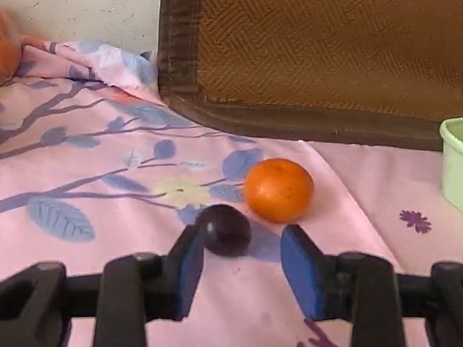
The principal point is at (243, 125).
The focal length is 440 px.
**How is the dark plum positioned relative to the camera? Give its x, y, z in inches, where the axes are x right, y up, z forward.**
(-0.5, -1.9, 8.4)

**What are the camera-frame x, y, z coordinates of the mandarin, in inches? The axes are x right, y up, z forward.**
(0.7, -1.3, 9.8)

